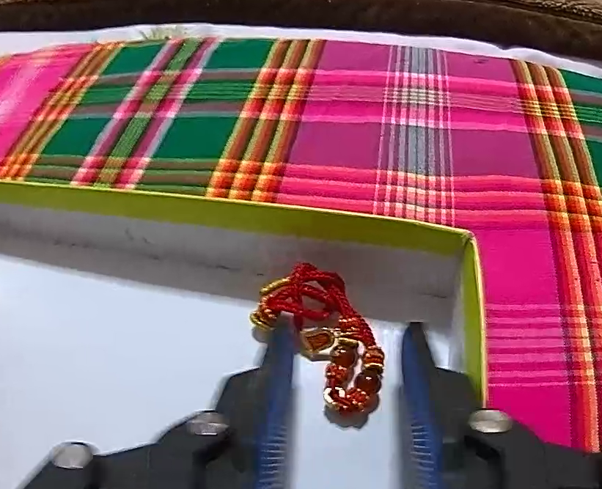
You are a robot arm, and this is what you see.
From the camera, how far is pixel (430, 19)?
32.3 cm.
From the camera, how far is pixel (385, 409)?
12.6 cm.
From the camera, how far is pixel (332, 258)?
14.0 cm.
From the camera, how far is pixel (599, 431)?
11.0 cm.
From the camera, how far is pixel (100, 133)?
22.0 cm.
From the camera, how far is pixel (237, 473)?
7.3 cm.
Is the camera more than 5.2 cm away from pixel (572, 396)? (Y/N)
Y.
